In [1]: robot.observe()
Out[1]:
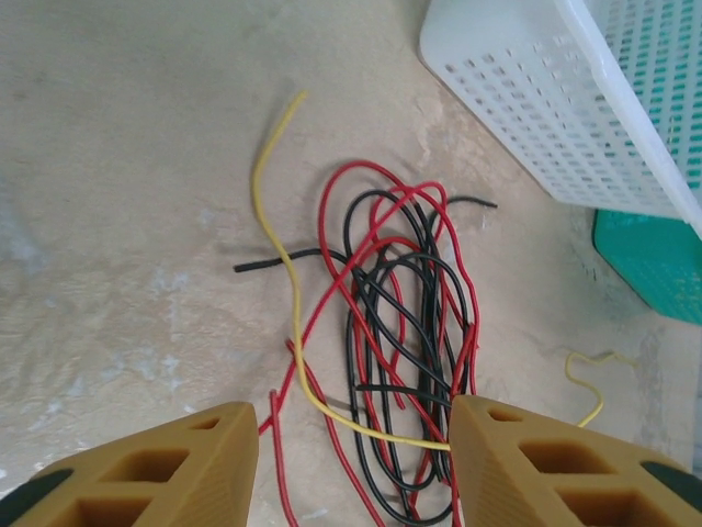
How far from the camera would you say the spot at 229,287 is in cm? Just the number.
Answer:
18.4
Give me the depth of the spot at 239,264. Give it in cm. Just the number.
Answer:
18.7
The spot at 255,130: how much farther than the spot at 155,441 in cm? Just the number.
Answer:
12.1
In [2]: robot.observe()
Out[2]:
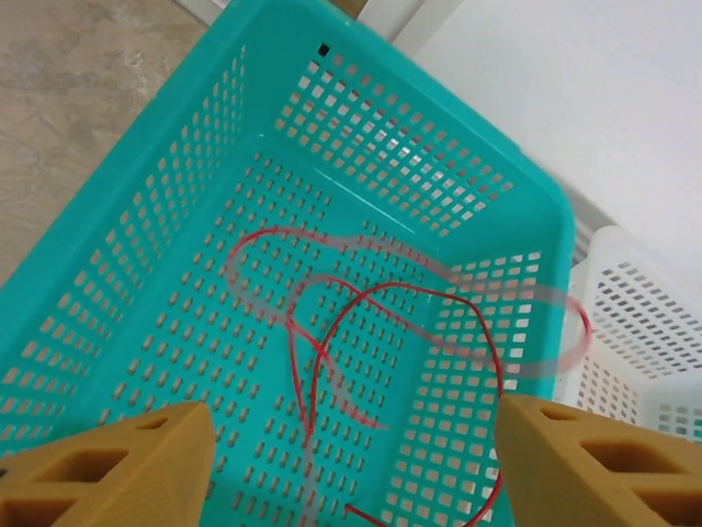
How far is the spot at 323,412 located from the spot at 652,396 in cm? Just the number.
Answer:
36.6
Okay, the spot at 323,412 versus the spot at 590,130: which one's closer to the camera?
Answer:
spot at 323,412
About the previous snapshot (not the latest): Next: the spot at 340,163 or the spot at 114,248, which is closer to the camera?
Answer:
spot at 114,248
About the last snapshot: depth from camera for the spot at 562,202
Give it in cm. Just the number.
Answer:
30.3
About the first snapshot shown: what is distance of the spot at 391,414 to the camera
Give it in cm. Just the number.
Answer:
23.9
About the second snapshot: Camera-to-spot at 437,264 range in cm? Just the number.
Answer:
36.4
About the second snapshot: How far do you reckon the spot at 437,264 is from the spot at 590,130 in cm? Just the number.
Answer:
19.1
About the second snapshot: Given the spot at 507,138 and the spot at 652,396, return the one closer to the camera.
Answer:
spot at 507,138
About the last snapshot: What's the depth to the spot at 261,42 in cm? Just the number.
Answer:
24.4
